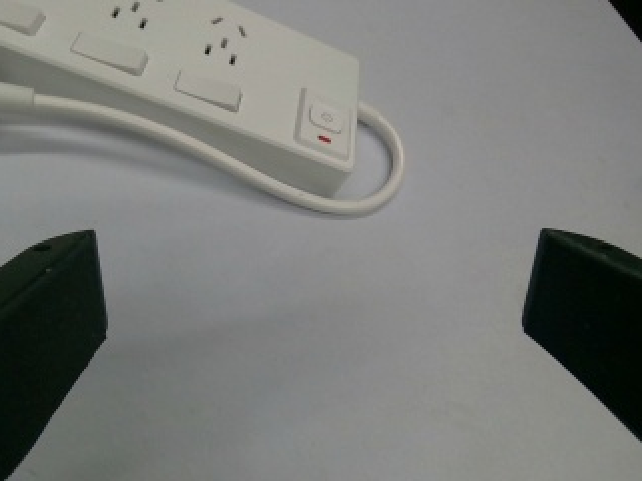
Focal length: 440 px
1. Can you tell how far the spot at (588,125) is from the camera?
39.7 centimeters, roughly.
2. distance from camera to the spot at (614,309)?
Maybe 7.9 centimeters.
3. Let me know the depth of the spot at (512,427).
I'd say 21.9 centimeters.
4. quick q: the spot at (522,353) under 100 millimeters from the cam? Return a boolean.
False
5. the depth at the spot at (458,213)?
About 27.1 centimeters from the camera.
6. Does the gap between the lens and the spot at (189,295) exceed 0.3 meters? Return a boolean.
False
